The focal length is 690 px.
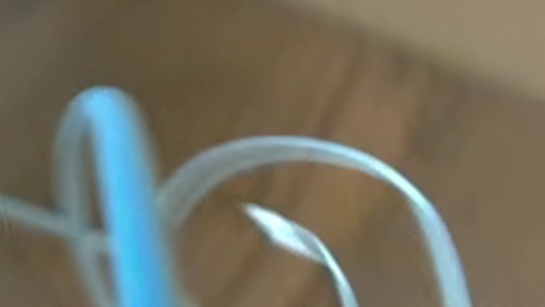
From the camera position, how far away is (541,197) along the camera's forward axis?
1.120 feet

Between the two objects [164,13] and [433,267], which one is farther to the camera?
[164,13]

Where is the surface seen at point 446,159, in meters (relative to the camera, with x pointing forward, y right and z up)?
(0.351, 0.080, -0.004)

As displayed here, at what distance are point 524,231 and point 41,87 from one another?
0.844ft

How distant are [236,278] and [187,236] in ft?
0.106

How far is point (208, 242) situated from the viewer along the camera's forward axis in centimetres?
33.7

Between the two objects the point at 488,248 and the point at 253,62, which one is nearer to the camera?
the point at 488,248

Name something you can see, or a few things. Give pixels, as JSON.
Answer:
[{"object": "white cable", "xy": [79, 229]}]

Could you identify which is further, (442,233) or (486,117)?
(486,117)

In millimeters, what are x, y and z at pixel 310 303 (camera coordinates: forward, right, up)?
(323, 16, -70)

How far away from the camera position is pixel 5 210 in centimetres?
34.8

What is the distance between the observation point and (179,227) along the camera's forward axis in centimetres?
33.9

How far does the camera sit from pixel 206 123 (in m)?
0.366

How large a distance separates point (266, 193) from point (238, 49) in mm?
87

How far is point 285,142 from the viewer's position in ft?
1.176

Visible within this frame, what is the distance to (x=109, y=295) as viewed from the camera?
0.325 m

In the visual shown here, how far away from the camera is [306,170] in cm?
35.2

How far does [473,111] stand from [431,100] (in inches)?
0.79
